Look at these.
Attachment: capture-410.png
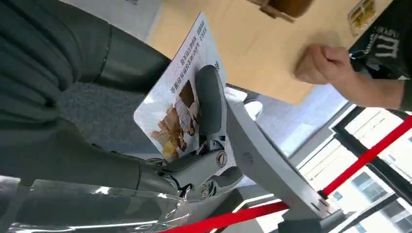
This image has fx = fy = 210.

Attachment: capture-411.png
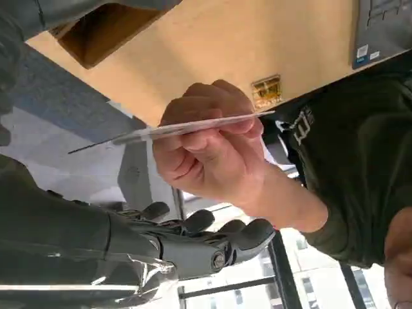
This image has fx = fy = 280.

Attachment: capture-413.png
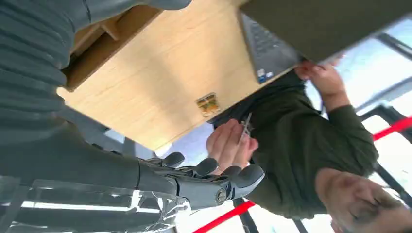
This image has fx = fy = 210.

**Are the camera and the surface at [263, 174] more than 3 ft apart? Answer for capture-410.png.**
Yes

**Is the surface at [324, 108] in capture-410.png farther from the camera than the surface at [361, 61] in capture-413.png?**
Yes

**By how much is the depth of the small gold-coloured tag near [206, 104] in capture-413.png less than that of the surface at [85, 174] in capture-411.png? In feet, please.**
5 ft

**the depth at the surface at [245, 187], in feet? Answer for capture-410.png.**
~9 ft

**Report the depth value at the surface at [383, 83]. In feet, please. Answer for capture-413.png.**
~8 ft

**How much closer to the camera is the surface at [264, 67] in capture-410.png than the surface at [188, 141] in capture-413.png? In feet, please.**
5 ft

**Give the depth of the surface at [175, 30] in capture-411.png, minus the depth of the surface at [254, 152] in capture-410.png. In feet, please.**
-3 ft

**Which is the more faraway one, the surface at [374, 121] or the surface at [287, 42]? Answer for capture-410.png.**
The surface at [374, 121]

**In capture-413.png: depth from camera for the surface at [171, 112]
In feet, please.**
~2 ft

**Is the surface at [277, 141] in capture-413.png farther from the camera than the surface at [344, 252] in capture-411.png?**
Yes

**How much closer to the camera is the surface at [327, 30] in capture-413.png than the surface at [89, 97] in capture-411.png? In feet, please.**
4 ft

